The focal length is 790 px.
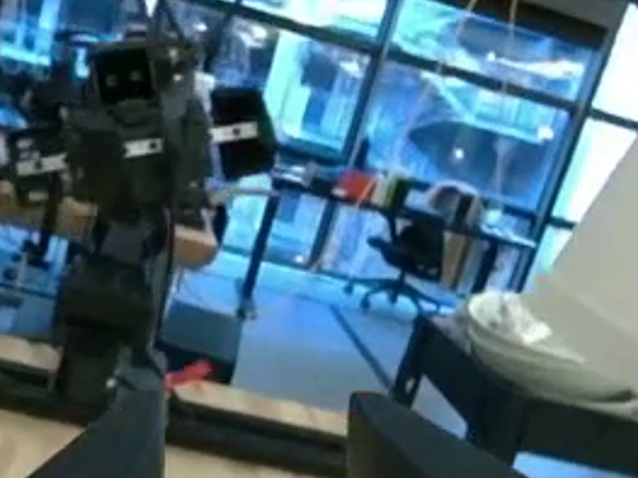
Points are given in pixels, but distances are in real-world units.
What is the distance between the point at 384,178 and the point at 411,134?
44.7cm

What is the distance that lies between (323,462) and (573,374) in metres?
0.700

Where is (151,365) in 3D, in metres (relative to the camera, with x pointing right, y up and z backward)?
(-0.161, -0.121, -0.735)

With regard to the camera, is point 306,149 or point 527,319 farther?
point 306,149

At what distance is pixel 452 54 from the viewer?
16.339ft

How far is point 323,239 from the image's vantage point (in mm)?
4690

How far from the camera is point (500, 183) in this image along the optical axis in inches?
203.08

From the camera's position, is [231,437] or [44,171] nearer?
[44,171]

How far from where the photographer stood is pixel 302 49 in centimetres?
482.2

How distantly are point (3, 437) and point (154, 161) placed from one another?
11.27 inches

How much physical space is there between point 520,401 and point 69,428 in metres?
0.826

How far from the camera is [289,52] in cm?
481.3

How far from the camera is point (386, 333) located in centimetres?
448.6

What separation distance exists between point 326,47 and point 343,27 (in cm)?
14.8

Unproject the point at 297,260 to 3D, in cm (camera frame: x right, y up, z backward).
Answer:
(-14.3, -13.3, -468.0)

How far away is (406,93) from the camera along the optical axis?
16.291 feet

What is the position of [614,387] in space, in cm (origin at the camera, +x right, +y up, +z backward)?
(47.7, -24.5, -135.4)

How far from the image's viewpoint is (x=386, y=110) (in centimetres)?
496.0

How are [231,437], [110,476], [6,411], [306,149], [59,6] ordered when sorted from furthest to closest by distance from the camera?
[306,149], [59,6], [231,437], [6,411], [110,476]

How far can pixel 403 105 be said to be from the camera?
4.973 metres

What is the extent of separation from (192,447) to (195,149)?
323mm

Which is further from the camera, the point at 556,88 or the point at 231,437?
the point at 556,88

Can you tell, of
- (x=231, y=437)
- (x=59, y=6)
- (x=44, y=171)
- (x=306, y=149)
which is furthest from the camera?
(x=306, y=149)
